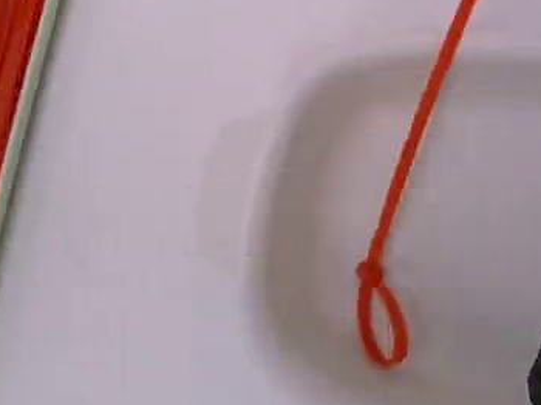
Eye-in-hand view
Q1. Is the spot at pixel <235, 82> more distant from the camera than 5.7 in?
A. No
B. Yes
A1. B

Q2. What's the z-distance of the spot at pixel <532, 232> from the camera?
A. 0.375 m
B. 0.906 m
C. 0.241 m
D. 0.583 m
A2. C

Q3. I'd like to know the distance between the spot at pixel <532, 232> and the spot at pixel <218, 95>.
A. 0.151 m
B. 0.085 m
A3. A

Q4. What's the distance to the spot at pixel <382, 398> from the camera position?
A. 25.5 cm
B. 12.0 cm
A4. A

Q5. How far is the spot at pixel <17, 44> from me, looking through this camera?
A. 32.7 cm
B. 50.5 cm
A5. A

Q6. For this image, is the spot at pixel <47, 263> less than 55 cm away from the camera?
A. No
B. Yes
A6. B

